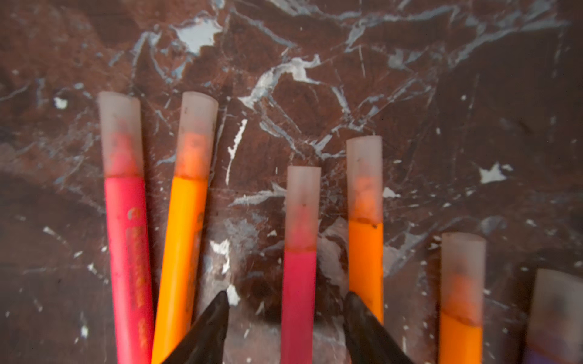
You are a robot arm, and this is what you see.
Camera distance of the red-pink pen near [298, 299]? The red-pink pen near [298, 299] sits about 0.087 m away.
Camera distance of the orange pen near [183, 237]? The orange pen near [183, 237] sits about 0.093 m away.
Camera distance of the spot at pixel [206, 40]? The spot at pixel [206, 40] sits about 0.101 m away.
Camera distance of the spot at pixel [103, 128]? The spot at pixel [103, 128] sits about 0.093 m away.
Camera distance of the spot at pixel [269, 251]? The spot at pixel [269, 251] sits about 0.105 m away.
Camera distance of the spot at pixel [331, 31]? The spot at pixel [331, 31] sits about 0.098 m away.
